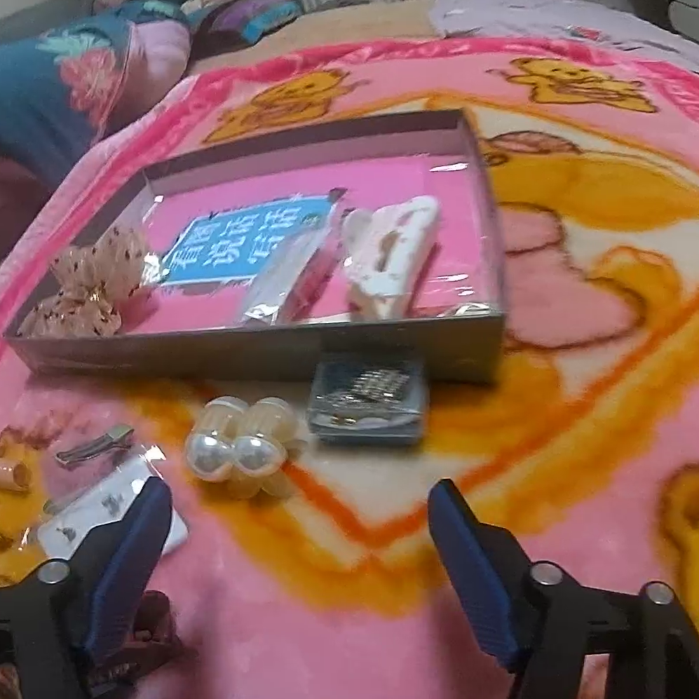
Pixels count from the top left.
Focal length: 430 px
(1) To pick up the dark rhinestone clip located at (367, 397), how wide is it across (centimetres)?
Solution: 1.7 cm
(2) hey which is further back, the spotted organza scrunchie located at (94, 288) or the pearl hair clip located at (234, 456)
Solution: The spotted organza scrunchie
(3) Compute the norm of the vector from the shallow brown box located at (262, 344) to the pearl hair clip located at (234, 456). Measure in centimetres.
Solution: 5.0 cm
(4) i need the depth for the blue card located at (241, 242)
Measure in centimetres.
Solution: 27.9 cm
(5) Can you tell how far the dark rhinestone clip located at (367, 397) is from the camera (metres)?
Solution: 0.160 m
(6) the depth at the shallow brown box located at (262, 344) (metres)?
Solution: 0.180 m
